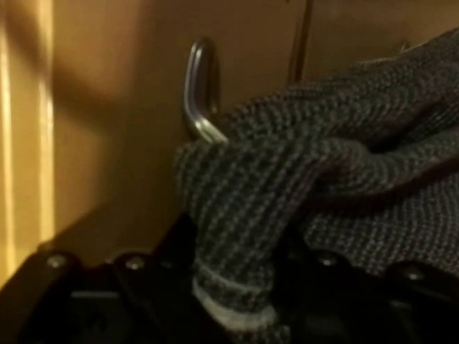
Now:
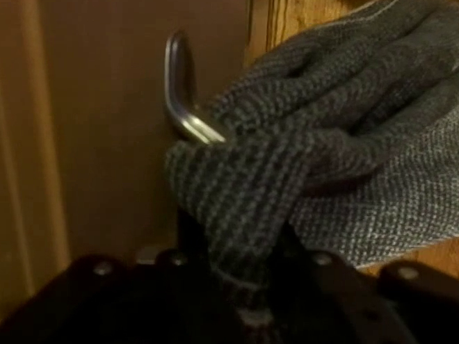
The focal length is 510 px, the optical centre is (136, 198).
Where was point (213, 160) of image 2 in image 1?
moved
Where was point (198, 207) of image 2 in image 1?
moved
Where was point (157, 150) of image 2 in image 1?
moved
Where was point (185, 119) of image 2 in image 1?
moved
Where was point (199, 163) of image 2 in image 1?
moved
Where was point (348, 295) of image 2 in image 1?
on the gripper
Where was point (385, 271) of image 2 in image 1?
on the gripper
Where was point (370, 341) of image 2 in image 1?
on the gripper
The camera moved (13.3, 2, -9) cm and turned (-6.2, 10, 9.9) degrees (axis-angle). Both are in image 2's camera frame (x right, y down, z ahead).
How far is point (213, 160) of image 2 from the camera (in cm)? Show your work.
In image 1: it moved, so can't triangulate
Depth: about 14.1 cm
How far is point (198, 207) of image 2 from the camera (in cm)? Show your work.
In image 1: it moved, so can't triangulate
Depth: about 14.3 cm
